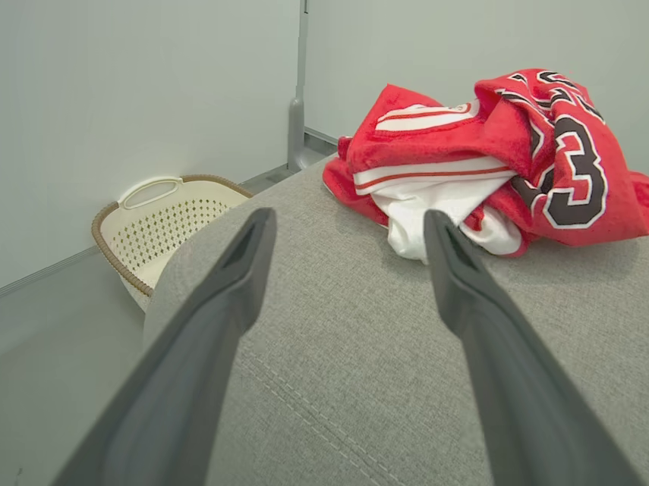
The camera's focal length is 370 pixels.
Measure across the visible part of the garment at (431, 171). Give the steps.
Actual span ≈ 21.7 cm
Edge pixels: (325, 184), (621, 150)
Span in the image = √((621 - 325)² + (184 - 150)²) = 298 px
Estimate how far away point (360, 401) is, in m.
0.202
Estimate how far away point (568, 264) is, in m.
0.282
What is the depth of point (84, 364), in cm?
53.2
